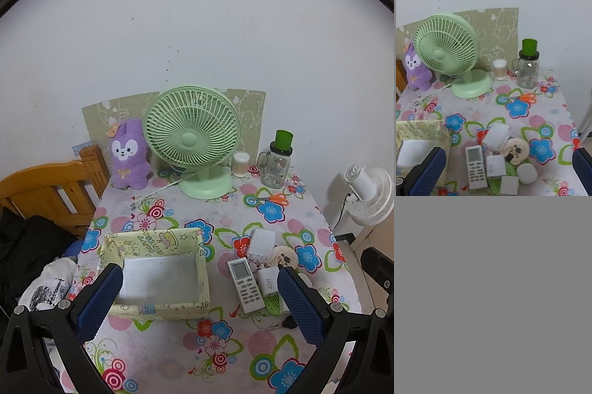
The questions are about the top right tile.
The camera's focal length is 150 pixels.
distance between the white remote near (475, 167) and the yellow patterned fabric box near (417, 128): 20.0 centimeters
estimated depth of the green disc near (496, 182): 34.3 centimeters
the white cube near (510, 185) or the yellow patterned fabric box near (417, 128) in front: the white cube
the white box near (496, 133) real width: 5.9 centimeters
